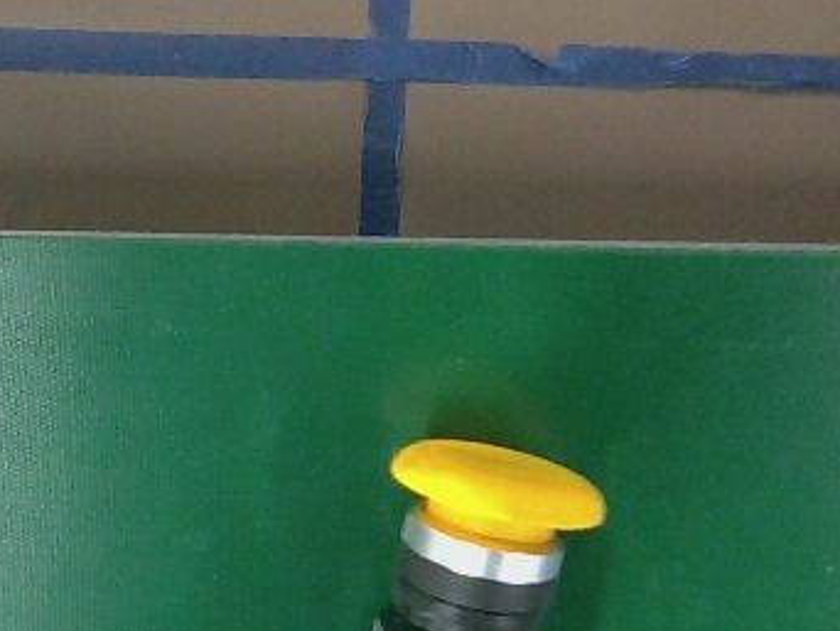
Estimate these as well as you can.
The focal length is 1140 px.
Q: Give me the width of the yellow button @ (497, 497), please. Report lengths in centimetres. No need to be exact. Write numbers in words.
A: Two centimetres.
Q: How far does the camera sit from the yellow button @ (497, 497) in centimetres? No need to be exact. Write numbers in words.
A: Twenty-one centimetres.
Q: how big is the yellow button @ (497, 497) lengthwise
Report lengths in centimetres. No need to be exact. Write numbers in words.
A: Four centimetres.
